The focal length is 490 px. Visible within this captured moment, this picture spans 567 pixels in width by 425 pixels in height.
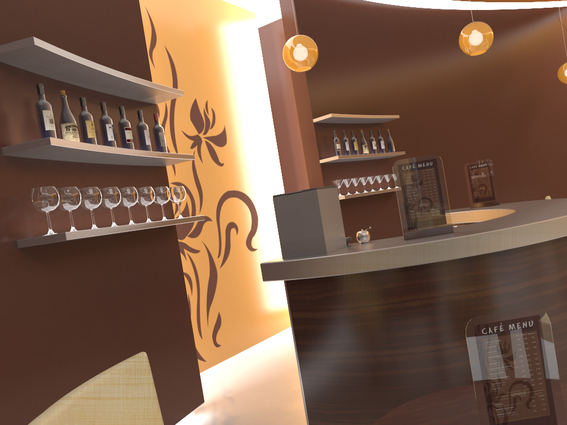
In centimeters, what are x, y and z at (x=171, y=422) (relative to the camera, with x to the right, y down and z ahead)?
(-71, 134, 314)

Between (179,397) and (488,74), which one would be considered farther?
(488,74)

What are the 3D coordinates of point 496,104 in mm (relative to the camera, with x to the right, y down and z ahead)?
(3126, -1585, 7191)

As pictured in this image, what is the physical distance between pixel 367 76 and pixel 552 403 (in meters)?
5.32

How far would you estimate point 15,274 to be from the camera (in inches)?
84.8

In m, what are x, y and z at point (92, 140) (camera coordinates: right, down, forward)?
(-1.02, -0.38, 2.62)

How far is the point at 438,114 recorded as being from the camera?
265 inches

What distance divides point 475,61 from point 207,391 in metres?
5.86

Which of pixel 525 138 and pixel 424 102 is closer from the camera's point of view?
pixel 424 102

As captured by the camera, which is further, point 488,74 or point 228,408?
point 488,74

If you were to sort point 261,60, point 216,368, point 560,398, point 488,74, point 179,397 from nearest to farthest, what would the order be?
point 560,398 < point 179,397 < point 216,368 < point 261,60 < point 488,74

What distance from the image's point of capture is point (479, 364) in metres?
1.21

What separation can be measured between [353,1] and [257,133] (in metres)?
2.05

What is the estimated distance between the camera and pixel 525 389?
47.5 inches

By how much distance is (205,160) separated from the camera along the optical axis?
4945 mm

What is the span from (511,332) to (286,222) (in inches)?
59.4

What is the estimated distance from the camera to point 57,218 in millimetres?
2481

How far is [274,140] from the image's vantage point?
19.6 feet

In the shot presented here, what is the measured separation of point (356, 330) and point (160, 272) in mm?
1466

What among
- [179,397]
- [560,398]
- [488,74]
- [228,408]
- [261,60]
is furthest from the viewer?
[488,74]

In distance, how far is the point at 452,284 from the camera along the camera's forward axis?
2329 mm

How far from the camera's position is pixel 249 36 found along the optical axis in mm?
5841

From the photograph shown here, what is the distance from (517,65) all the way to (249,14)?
4179 mm
